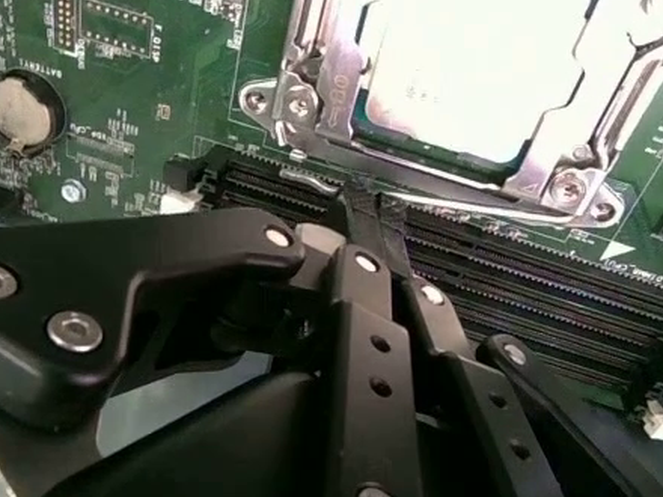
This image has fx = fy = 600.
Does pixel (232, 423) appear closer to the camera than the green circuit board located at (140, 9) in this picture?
Yes

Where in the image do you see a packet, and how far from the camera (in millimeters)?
I don't see any packet in this image.

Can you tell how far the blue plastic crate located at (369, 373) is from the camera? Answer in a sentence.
No blue plastic crate in view, so I can't say.

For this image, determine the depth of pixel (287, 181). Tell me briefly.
Roughly 165 mm from the viewpoint.

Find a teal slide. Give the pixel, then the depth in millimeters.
I don't see any teal slide in this image.

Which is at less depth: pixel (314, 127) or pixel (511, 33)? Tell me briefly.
Closer: pixel (511, 33)

